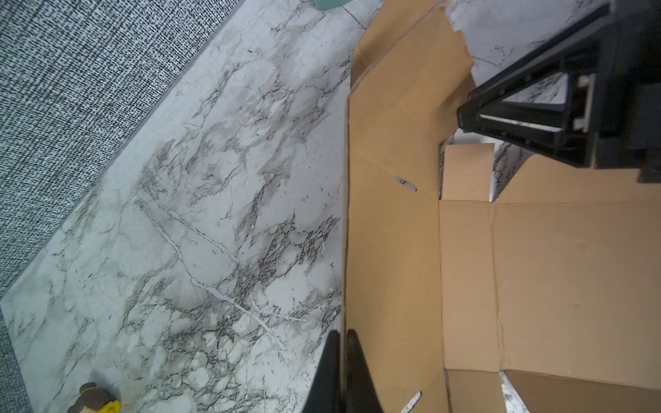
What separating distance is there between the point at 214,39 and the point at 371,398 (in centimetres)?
44.7

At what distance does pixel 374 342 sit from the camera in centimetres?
12.9

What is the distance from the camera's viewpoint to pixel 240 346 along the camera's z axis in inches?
11.03

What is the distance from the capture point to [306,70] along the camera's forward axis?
297mm

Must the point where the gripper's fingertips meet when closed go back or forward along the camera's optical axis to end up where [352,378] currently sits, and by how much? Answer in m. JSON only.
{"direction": "back", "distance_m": 0.026}

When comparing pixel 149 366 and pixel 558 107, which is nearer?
pixel 558 107

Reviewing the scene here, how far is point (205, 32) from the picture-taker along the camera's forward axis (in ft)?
1.197

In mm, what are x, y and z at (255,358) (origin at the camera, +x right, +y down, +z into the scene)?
(-100, 162, 274)

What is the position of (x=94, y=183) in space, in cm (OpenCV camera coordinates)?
(-40.3, -4.4, 37.8)

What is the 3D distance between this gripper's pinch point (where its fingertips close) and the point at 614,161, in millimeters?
165

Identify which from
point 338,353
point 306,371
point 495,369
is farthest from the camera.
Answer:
point 306,371

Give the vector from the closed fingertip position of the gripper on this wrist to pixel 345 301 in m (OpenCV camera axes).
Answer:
(0.003, -0.015, 0.005)

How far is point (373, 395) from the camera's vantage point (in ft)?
0.205

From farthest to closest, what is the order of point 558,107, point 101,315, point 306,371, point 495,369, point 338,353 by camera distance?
point 101,315
point 306,371
point 495,369
point 558,107
point 338,353

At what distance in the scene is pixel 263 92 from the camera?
311 mm

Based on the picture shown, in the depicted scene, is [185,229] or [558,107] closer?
[558,107]

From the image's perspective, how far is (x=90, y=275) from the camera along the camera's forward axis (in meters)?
0.357

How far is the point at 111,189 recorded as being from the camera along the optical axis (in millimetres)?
365

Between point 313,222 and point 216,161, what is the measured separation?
0.165 m

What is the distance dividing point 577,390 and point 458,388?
0.297 feet

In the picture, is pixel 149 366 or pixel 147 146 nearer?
pixel 149 366

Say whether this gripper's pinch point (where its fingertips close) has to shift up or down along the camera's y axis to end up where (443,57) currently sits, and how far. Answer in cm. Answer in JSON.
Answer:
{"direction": "up", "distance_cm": 15.0}

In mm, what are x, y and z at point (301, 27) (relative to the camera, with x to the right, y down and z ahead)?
(-52, -230, 306)

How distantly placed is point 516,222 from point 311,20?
0.329 metres

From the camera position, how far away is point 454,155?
0.224 m

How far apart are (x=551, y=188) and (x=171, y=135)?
18.48 inches
